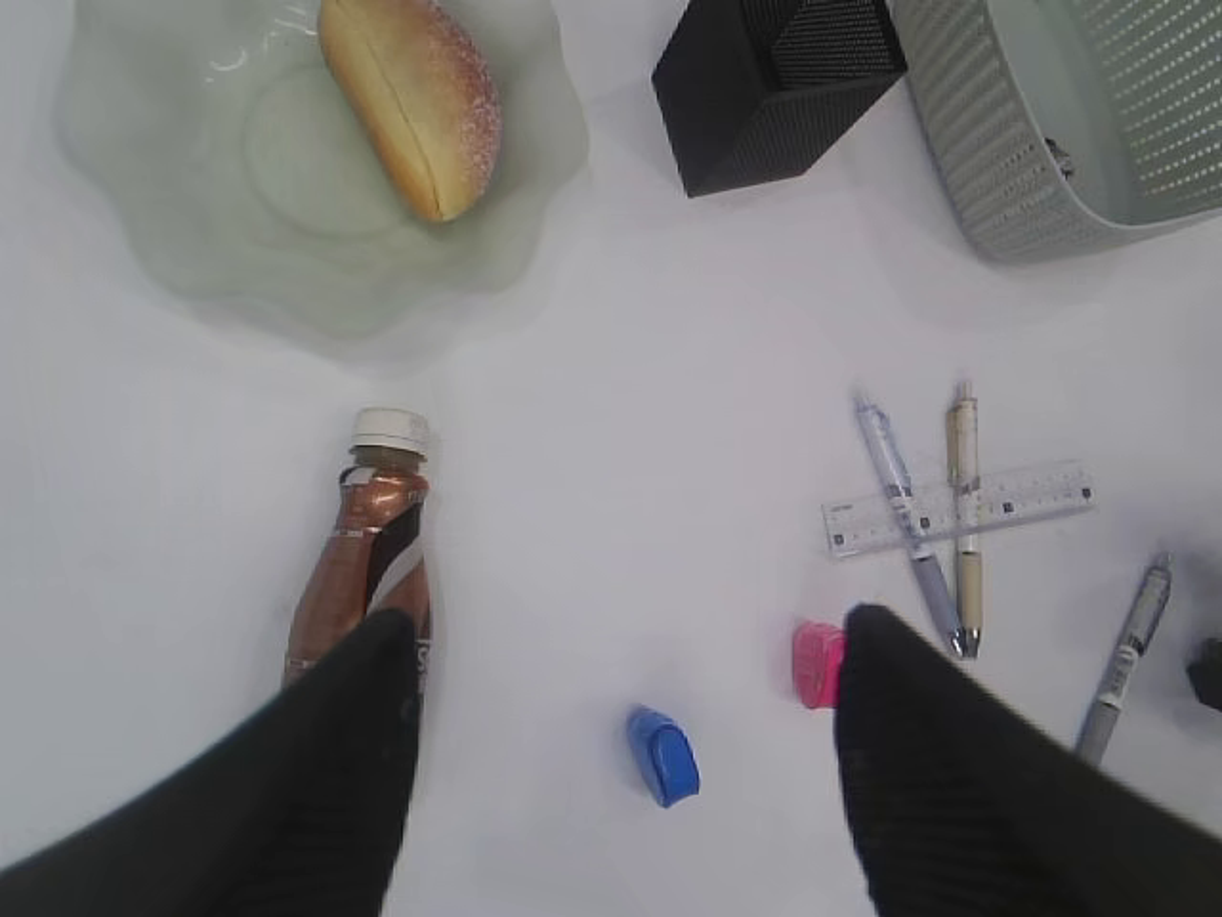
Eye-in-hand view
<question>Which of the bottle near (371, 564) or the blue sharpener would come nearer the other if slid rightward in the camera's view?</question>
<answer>The bottle.</answer>
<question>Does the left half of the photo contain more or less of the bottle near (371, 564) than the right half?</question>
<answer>More.</answer>
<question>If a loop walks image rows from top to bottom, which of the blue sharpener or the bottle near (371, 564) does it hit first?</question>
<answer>The bottle.</answer>
